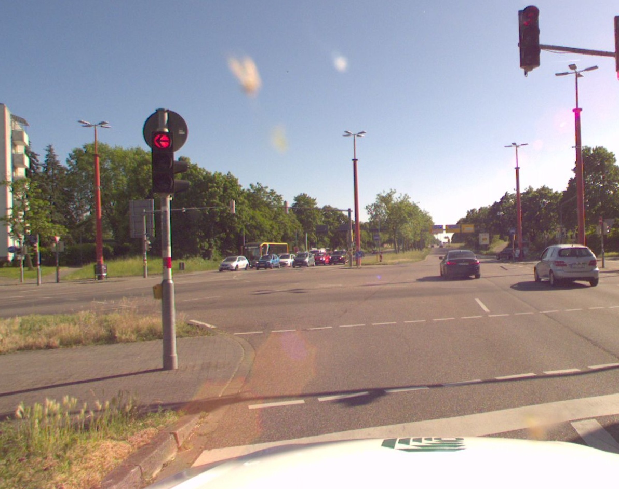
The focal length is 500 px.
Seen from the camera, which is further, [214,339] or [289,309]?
[289,309]

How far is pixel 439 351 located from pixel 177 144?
15.7 feet

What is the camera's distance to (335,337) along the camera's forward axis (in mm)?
9314

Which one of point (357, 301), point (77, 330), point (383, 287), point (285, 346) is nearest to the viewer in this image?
point (285, 346)

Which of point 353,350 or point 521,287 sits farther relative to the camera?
point 521,287

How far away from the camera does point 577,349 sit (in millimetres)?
6908

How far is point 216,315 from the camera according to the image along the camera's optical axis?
13.3m

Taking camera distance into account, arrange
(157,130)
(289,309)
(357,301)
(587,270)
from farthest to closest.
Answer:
(587,270), (357,301), (289,309), (157,130)

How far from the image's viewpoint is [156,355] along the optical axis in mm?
8499

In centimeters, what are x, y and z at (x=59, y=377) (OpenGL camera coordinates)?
(-311, -171, -737)

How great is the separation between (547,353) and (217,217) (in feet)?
204

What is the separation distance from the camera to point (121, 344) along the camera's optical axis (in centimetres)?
993

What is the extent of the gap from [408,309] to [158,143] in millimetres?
7628

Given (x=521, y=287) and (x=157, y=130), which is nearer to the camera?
(x=157, y=130)

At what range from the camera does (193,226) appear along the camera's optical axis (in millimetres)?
67678

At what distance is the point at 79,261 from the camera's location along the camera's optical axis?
65.2 meters

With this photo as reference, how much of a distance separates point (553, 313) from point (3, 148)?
68.6 m

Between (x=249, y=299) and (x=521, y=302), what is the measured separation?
8.61 metres

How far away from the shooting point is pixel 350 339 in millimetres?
8907

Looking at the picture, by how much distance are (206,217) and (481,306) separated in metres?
57.0

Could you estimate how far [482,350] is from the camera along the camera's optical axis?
7.25 meters

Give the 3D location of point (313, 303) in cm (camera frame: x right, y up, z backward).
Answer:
(24, -172, -1514)

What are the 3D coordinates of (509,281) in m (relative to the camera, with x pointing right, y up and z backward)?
(8.84, -1.62, -20.80)
